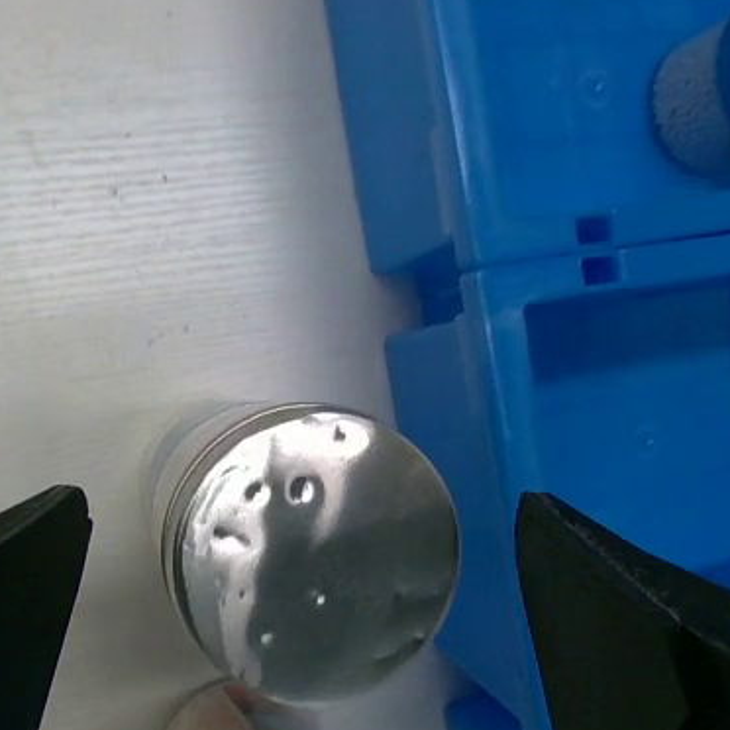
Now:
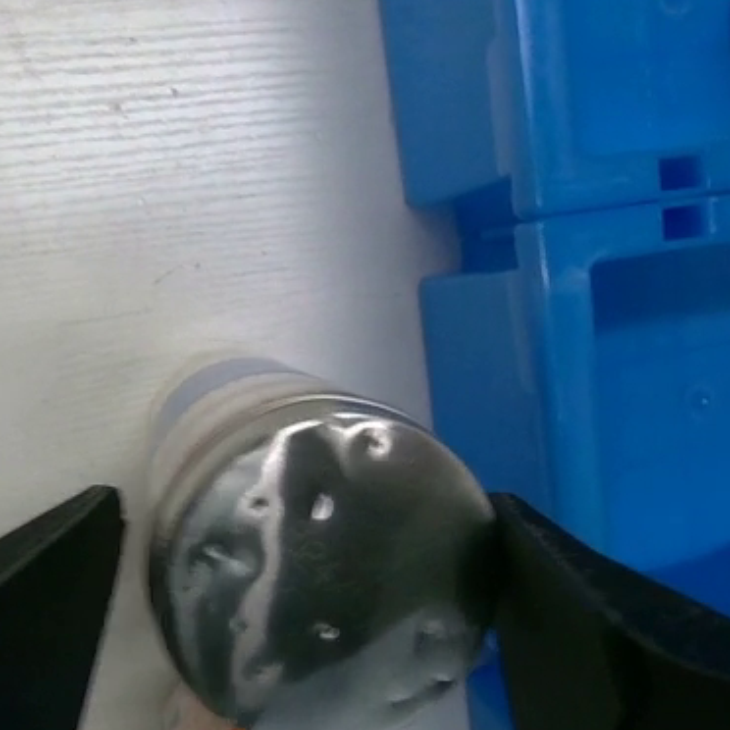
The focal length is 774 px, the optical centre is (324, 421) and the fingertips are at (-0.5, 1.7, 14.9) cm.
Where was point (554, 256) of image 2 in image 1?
[492, 298]
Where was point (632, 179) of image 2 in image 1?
[554, 234]
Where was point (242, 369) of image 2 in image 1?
[229, 405]
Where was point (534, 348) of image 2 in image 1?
[482, 380]
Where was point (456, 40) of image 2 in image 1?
[405, 128]
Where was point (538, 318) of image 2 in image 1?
[483, 353]
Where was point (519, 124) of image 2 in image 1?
[456, 190]
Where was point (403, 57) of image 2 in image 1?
[363, 145]
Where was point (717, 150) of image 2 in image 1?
[623, 210]
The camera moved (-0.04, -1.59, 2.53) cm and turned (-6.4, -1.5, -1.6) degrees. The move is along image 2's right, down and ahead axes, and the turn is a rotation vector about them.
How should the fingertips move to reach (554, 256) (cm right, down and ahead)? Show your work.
In image 1: (492, 298)
Lens distortion: small
Corrected for the turn = (492, 298) rotated by (6.4, 1.5, 1.6) degrees = (522, 212)
Parallax in y = 212 − 256 = -44 px
Pixels from centre = 212 − 421 = -209 px
Depth = (focal length × move down − pixels from centre × move ahead) / parallax = (774 × (-1.59) − (-209) × 2.53) / (-44) = (-1230.66 − (-528.77)) / (-44) = -701.89 / (-44) = 16.0 cm
Right of the camera = (x − centre x) × depth / focal length = (554 − 324) × 16.0 / 774 = 4.8 cm
Down from the camera = (y − centre y) × depth / focal length = (256 − 421) × 16.0 / 774 = -3.4 cm
From the fingertips = (right, down, depth) − fingertips = (4.8, -3.4, 16.0) − (-0.5, 1.7, 14.9) = (5.3, -5.1, 1.1) cm
Is that point where the fingertips would close? no
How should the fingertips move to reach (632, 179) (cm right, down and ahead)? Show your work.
In image 1: (554, 234)
Lens distortion: small
Corrected for the turn = (554, 234) rotated by (6.4, 1.5, 1.6) degrees = (591, 145)
Parallax in x = 591 − 632 = -41 px
Pixels from centre = 591 − 324 = 267 px
Depth = (focal length × move right − pixels from centre × move ahead) / parallax = (774 × (-0.04) − 267 × 2.53) / (-41) = (-30.96 − 675.51) / (-41) = -706.47 / (-41) = 17.2 cm
Right of the camera = (x − centre x) × depth / focal length = (632 − 324) × 17.2 / 774 = 6.8 cm
Down from the camera = (y − centre y) × depth / focal length = (179 − 421) × 17.2 / 774 = -5.4 cm
From the fingertips = (right, down, depth) − fingertips = (6.8, -5.4, 17.2) − (-0.5, 1.7, 14.9) = (7.3, -7.1, 2.3) cm
Is that point where the fingertips would close? no
